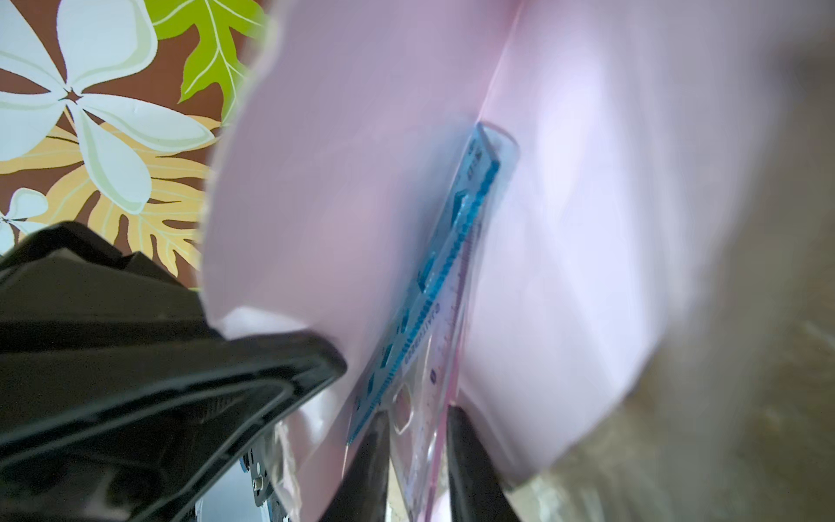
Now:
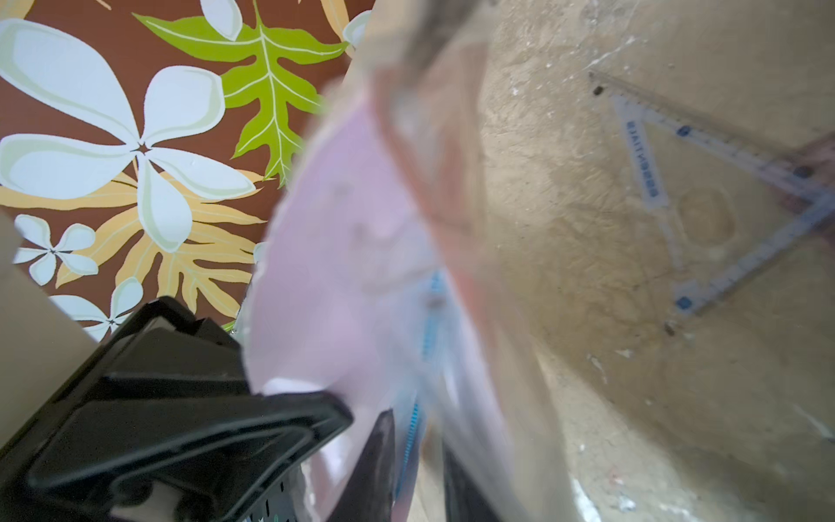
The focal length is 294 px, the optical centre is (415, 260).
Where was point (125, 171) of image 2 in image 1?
[60, 124]
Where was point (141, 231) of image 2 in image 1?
[97, 192]
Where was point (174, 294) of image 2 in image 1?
[150, 257]
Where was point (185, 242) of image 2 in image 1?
[149, 201]
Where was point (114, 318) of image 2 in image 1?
hidden
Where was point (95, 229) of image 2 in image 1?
[45, 192]
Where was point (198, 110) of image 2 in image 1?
[125, 45]
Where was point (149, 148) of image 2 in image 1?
[79, 95]
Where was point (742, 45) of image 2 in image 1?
out of view
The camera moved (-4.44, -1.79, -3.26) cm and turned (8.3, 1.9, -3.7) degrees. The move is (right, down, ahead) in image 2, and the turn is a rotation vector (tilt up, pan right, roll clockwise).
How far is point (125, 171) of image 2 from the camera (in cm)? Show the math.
In image 1: (60, 124)
Lens distortion: small, but non-square pixels can throw off triangulation
Depth by eye ≈ 39.5 cm
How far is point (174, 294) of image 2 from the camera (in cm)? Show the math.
In image 1: (150, 257)
Lens distortion: small
Corrected for the turn = (150, 257) rotated by (-8.3, -1.9, 3.7) degrees = (130, 282)
Disparity in x = 130 − 174 = -44 px
Pixels from centre = 130 − 415 = -285 px
Depth = (focal length × move right − pixels from centre × move ahead) ÷ disparity = (294 × (-4.44) − (-285) × (-3.26)) ÷ (-44) = (-1305.36 − 929.1) ÷ (-44) = -2234.46 ÷ (-44) = 50.8 cm
